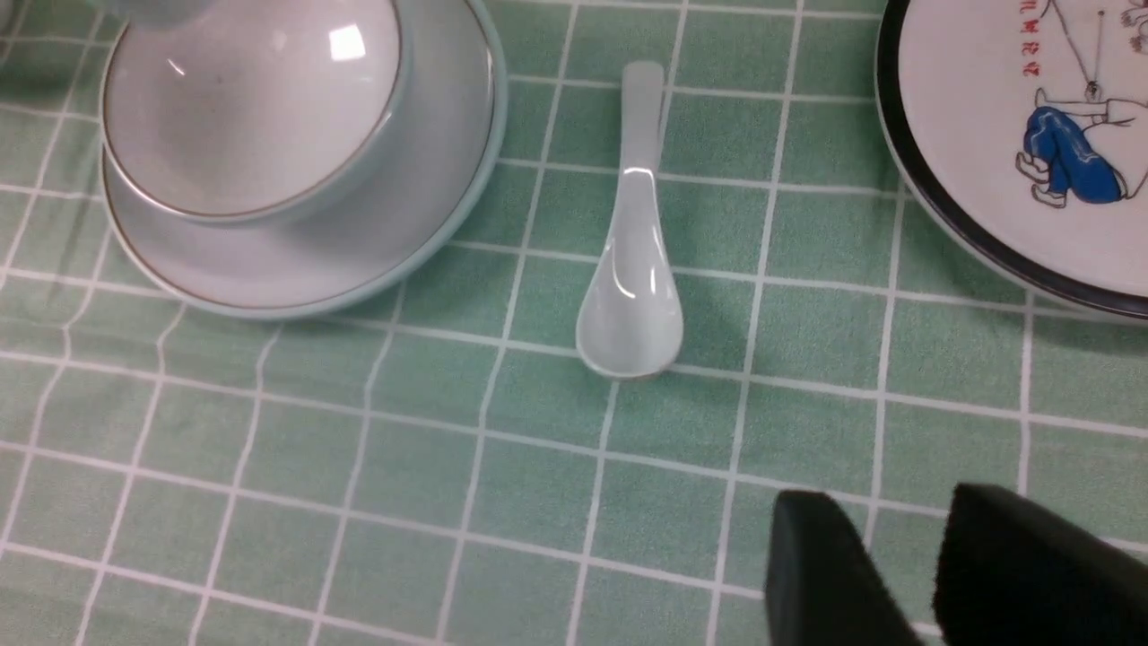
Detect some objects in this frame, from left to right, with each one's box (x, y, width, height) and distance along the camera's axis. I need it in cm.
- green checkered tablecloth: [0, 0, 1148, 646]; 31.0 cm
- white ceramic spoon: [576, 62, 107, 318]; 29.1 cm
- white plate with black rim: [875, 0, 273, 320]; 30.3 cm

